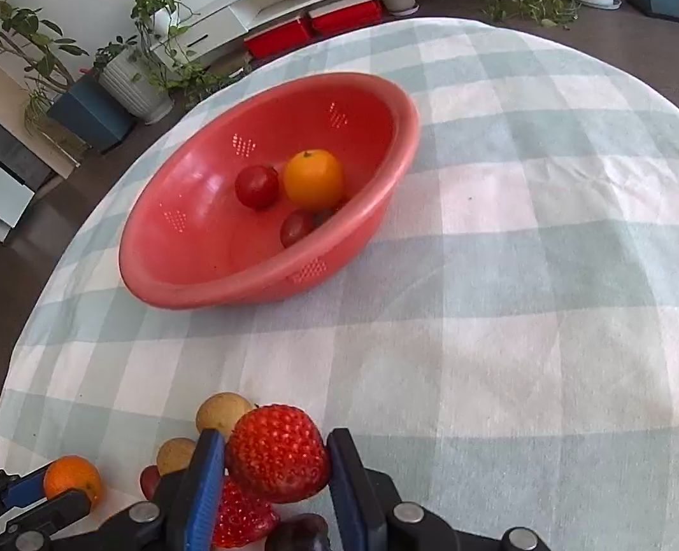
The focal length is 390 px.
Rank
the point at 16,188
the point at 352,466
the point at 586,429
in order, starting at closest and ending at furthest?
the point at 352,466 → the point at 586,429 → the point at 16,188

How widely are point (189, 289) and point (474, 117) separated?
8.83 inches

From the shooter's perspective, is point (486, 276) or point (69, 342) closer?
point (486, 276)

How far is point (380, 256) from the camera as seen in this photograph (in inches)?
8.39

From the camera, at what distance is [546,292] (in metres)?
0.165

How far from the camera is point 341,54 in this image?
15.82 inches

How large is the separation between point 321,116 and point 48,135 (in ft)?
10.125

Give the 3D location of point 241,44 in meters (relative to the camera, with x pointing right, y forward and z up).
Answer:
(-0.499, 1.954, 1.380)

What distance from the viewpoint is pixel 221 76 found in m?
1.866

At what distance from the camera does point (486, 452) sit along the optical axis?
0.137 m

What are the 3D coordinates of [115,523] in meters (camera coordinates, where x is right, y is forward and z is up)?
(-0.046, 0.060, -0.051)

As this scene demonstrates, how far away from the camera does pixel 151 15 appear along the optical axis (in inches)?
61.47

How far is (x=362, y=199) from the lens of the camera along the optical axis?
15.8 centimetres

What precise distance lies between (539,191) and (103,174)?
2469 mm

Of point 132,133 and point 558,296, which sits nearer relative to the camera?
point 558,296

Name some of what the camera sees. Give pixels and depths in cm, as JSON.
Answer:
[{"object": "strawberry", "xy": [277, 452], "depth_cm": 10.2}, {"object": "red bowl", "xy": [202, 256], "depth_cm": 26.1}, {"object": "dark cherry", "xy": [301, 549], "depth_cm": 11.8}]

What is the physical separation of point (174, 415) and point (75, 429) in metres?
0.110

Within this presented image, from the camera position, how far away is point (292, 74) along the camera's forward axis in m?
0.418
